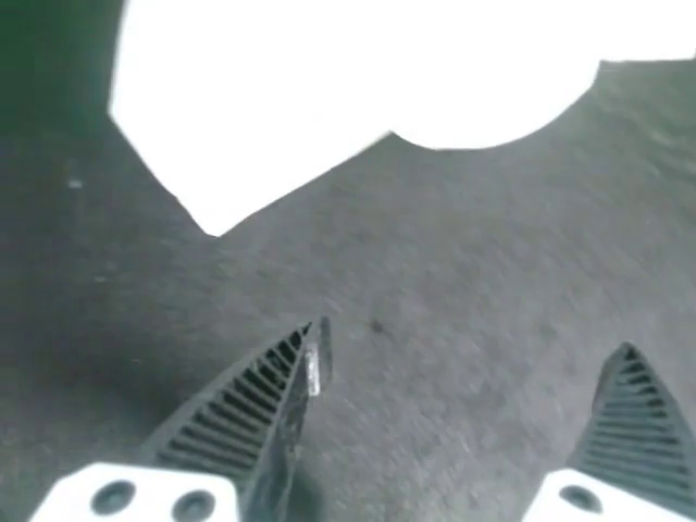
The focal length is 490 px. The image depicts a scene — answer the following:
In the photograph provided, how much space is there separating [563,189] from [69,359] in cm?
20.1

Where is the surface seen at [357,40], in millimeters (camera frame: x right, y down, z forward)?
(5, -74, 172)

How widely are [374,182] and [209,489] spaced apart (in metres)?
0.128

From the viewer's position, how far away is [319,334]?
124mm

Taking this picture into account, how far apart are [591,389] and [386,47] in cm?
15.4

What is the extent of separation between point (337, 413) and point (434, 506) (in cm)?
5.9

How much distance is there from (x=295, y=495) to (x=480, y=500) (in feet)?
0.257

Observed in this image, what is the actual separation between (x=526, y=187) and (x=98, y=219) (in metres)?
0.159

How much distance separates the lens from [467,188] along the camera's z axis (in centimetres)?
18.1

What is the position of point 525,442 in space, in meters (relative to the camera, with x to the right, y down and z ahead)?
(0.076, 0.077, 0.204)

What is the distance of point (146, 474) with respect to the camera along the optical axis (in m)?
0.076

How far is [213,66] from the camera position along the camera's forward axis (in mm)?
175

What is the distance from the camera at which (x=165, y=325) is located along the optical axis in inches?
7.65

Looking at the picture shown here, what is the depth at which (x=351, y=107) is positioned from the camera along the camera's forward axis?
176 millimetres

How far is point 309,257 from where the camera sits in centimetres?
18.8

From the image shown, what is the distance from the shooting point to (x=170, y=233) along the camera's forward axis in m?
0.187

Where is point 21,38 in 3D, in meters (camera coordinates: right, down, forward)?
(-0.113, -0.076, 0.174)

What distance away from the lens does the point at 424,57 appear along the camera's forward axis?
17.3 centimetres
